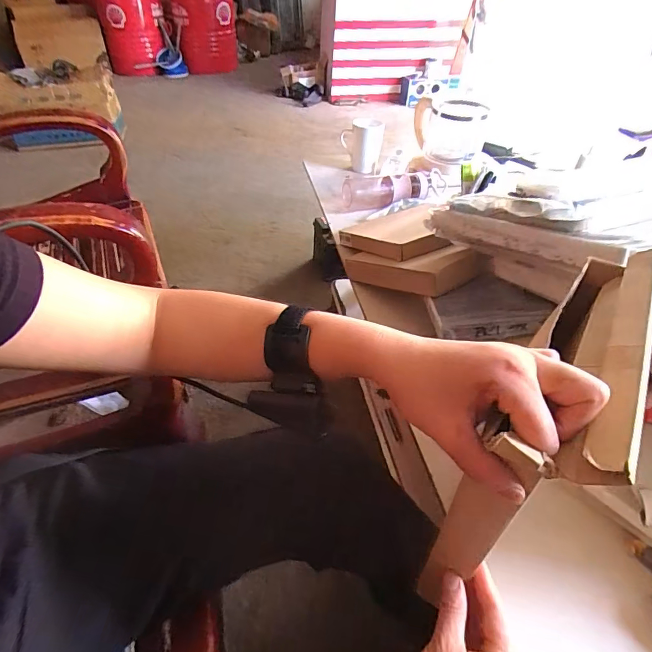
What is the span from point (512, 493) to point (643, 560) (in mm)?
342

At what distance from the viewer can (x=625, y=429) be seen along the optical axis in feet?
0.758

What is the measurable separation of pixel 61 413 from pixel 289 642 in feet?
2.591

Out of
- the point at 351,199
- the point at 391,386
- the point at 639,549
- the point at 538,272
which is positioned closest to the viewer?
the point at 391,386

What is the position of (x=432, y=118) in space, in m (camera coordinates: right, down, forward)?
(0.289, -0.571, 1.143)

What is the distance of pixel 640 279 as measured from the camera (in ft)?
1.115

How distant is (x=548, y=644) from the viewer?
1.320ft

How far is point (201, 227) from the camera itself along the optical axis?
1891 mm

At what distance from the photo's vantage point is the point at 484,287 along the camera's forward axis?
638 mm

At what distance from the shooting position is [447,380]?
0.842ft

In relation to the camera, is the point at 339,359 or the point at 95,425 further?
the point at 95,425

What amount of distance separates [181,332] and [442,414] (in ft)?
0.720

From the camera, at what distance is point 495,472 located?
9.90 inches

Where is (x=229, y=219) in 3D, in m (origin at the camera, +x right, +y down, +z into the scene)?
(-0.457, -0.504, 1.905)

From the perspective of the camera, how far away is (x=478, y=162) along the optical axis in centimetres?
128.3

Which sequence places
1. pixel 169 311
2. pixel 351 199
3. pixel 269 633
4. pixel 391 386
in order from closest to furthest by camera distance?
pixel 391 386 < pixel 169 311 < pixel 269 633 < pixel 351 199

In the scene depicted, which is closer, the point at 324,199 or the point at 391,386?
the point at 391,386

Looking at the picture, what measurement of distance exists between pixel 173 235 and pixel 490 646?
1.904 metres

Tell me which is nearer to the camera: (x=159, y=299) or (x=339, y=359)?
(x=339, y=359)

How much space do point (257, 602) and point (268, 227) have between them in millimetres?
1461

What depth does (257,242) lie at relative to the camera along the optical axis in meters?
1.819

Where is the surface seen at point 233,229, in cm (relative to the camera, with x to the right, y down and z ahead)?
(-42.8, -44.6, 186.8)

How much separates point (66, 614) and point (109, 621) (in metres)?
0.042
